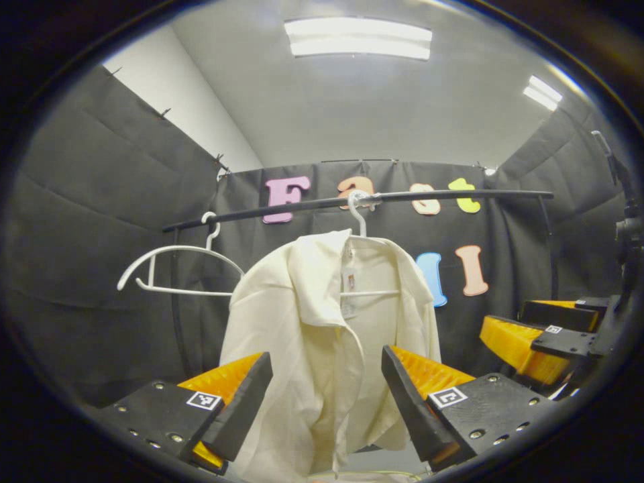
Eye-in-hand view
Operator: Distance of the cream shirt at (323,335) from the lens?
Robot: Approximately 26.1 centimetres.
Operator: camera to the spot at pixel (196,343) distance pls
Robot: Estimated at 88.9 centimetres.
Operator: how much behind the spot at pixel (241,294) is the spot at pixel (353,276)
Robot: 12.7 centimetres more distance.
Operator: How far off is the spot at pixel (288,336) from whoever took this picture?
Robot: It's 22.8 centimetres away.
